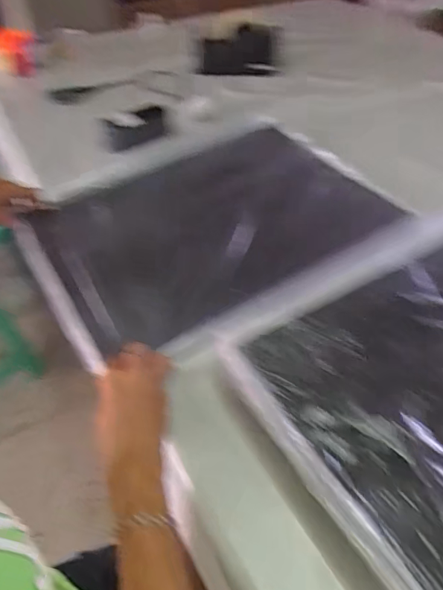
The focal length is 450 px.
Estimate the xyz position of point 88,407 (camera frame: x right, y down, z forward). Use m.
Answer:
(-0.435, 0.368, 1.467)

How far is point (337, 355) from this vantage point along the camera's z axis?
1.383 ft

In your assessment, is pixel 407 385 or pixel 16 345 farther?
pixel 16 345

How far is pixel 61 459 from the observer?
141.9cm

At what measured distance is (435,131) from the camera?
1098 mm

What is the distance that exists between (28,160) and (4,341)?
860 millimetres

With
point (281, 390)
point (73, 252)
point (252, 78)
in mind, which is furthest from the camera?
point (252, 78)

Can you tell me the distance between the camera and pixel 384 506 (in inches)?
13.13

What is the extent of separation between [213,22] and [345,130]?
455 mm

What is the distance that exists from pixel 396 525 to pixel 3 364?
1.555 metres

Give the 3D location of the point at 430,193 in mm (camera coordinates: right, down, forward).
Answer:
(462, -225, 993)

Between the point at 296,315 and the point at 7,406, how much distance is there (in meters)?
1.349

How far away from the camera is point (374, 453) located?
1.181ft

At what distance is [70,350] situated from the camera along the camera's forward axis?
5.067 ft

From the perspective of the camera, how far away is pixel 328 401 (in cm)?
39.5

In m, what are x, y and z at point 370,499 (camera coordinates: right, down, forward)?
(0.111, 0.153, 0.336)

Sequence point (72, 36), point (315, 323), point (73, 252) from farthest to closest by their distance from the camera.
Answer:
point (72, 36) > point (73, 252) > point (315, 323)

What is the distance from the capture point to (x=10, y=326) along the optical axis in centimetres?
154.3

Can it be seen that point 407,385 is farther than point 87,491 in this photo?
No

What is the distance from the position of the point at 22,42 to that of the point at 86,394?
40.65 inches

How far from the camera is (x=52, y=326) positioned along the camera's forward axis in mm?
1603

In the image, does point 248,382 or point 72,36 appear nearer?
point 248,382

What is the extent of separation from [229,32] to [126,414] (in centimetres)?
102.7
